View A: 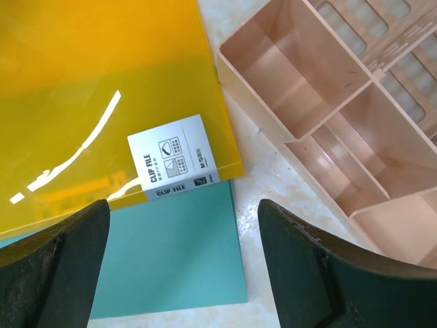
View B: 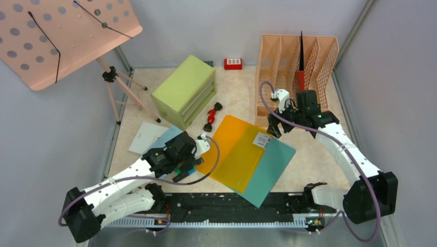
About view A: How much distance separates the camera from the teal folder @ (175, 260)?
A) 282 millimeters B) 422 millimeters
A
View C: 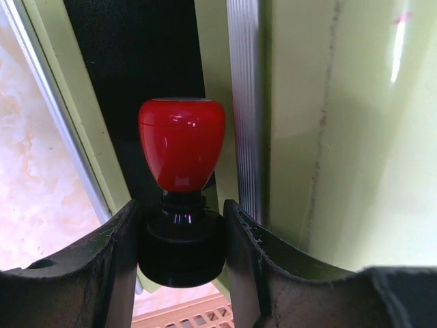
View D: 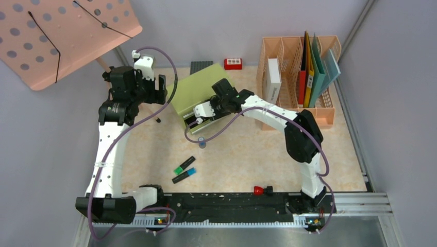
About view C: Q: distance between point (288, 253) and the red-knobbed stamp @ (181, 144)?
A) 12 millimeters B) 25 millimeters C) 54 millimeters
C
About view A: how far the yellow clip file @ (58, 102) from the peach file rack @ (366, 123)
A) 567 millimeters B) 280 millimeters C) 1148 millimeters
B
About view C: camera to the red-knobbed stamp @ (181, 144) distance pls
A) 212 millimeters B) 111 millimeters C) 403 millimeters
B
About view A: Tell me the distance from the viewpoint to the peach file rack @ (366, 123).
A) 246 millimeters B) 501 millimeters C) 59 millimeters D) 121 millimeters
A
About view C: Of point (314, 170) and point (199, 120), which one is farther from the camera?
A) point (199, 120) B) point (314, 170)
A
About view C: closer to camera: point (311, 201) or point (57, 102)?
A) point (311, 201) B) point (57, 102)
A
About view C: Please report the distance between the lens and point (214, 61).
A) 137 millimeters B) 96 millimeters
A
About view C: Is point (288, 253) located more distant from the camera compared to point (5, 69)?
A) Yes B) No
B
